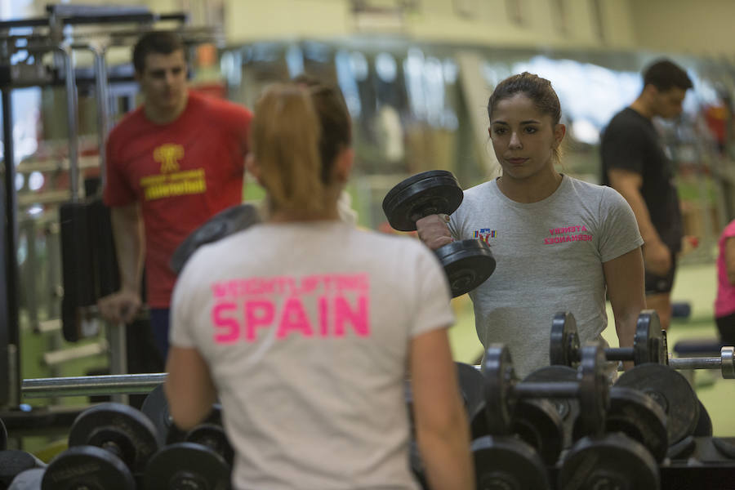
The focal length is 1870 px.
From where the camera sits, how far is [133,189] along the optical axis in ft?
23.9

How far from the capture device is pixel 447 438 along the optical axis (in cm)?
261

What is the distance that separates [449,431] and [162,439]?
1811 millimetres

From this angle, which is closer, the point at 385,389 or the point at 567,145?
the point at 385,389

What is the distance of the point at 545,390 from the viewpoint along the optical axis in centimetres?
351

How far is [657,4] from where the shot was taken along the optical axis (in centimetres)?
2439

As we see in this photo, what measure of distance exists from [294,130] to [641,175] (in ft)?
17.1

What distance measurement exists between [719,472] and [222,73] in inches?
510

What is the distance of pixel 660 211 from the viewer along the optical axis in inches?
306

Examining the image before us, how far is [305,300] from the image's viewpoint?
2.59 m

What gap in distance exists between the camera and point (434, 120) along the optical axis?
1823 cm

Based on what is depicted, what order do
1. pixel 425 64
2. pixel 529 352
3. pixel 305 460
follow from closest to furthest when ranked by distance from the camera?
1. pixel 305 460
2. pixel 529 352
3. pixel 425 64

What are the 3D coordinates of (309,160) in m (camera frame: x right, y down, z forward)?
(-0.08, -0.12, 2.56)

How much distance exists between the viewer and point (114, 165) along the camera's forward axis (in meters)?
7.27

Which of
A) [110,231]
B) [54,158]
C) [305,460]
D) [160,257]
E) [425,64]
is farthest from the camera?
[425,64]

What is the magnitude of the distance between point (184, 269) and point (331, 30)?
49.4 feet

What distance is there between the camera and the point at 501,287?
462 centimetres

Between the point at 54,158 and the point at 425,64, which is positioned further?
the point at 425,64

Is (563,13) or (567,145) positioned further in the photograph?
(563,13)

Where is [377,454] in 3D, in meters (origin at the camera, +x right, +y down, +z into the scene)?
(0.01, 0.29, 2.56)

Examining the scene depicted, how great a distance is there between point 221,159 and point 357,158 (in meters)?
10.4

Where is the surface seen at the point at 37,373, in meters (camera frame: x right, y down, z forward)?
(-1.90, 0.74, 10.78)

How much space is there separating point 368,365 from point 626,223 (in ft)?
6.56
